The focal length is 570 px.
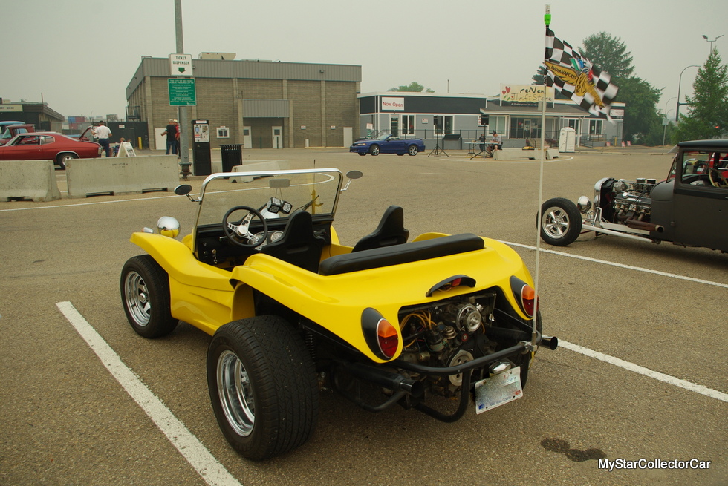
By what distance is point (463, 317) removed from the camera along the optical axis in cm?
298

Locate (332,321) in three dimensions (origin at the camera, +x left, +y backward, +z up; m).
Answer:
(0.15, -2.74, -0.38)

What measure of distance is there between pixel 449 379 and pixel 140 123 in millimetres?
48221

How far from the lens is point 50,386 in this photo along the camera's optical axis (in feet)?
12.3

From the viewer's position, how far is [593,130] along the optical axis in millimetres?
58656

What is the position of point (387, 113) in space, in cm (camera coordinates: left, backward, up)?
(-205, -4997, 1139)

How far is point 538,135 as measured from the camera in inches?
2163

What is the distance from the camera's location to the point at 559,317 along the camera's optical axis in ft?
16.8

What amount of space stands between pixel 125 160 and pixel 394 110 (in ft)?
124

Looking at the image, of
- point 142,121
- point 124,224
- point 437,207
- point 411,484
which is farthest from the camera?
point 142,121

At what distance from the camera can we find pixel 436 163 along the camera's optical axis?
1022 inches

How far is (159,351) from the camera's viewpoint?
436 centimetres

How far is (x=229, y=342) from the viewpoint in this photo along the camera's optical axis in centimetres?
293

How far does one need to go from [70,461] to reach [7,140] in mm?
24436

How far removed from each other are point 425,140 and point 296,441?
44.6m

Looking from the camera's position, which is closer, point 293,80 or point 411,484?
point 411,484

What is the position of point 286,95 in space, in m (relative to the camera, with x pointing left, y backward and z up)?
(7.08, -52.00, 13.48)

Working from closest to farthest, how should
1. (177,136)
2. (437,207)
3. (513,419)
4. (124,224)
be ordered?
(513,419), (124,224), (437,207), (177,136)

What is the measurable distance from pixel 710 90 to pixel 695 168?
42.5m

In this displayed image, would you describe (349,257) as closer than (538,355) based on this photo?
Yes

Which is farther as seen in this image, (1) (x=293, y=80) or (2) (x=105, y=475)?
(1) (x=293, y=80)

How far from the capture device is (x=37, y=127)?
60219 mm

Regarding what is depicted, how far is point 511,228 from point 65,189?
11.9 metres
